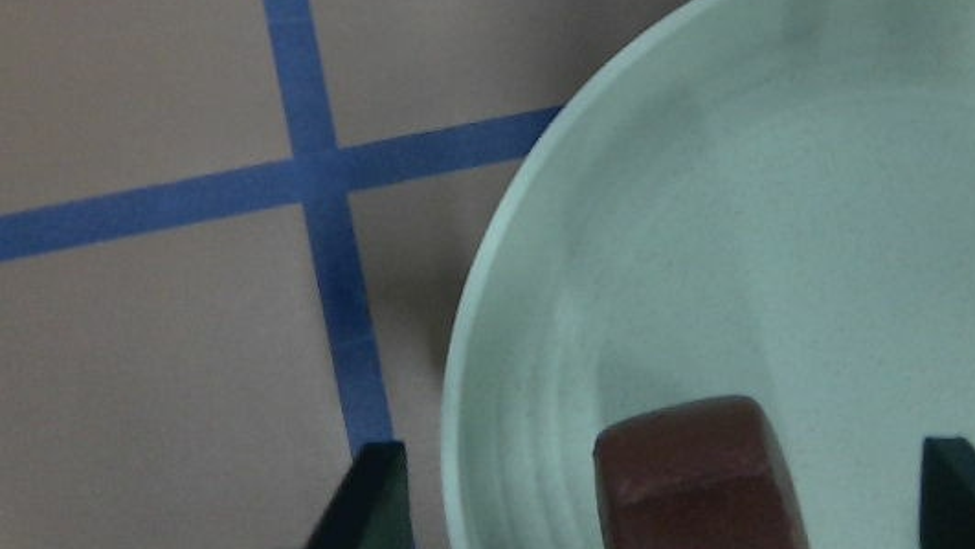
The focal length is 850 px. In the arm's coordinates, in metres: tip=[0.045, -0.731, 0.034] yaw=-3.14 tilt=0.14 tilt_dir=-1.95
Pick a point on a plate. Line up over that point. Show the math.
Plate: pixel (863, 197)
Spot straight below the gripper: (658, 460)
Offset right in the image ~ 0.049 m
Offset up in the image ~ 0.048 m
Image right, in the arm's axes = (cos(yaw), sin(yaw)) = (cos(-3.14), sin(-3.14)) = (-1.000, -0.002)
Image up, in the arm's axes = (-sin(yaw), cos(yaw)) = (0.002, -1.000)
Move = offset right * image right + offset up * image up = 0.049 * (-1.000, -0.002) + 0.048 * (0.002, -1.000) = (-0.049, -0.048) m
Goal = tip + move = (0.045, -0.731) + (-0.049, -0.048) = (-0.004, -0.779) m
Length of the move = sqrt((-0.049)**2 + (-0.048)**2) = 0.069 m
Lined up already (within 0.02 m)? 0.069 >= 0.02, so no
